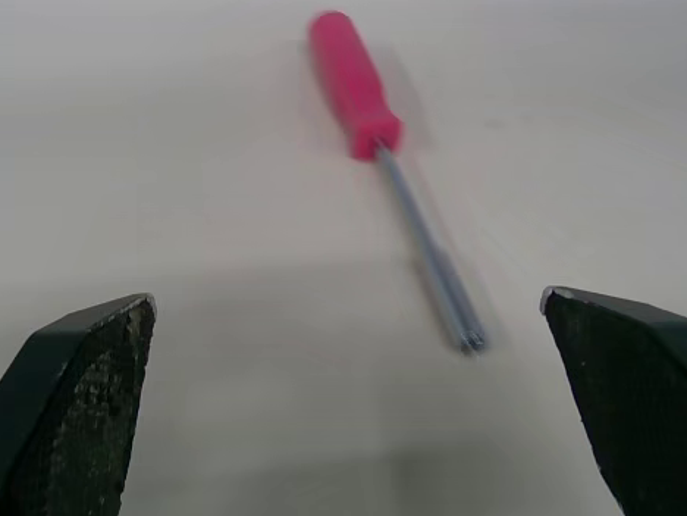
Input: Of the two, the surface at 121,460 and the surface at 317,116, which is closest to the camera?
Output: The surface at 121,460
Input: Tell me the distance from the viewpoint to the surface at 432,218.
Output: 17.7 cm
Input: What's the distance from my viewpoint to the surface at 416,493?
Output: 11.5 cm
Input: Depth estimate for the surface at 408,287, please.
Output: 16.0 cm
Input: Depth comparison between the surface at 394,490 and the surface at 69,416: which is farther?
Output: The surface at 394,490
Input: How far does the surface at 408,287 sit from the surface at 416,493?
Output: 5.9 cm
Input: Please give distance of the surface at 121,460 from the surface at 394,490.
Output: 5.6 cm
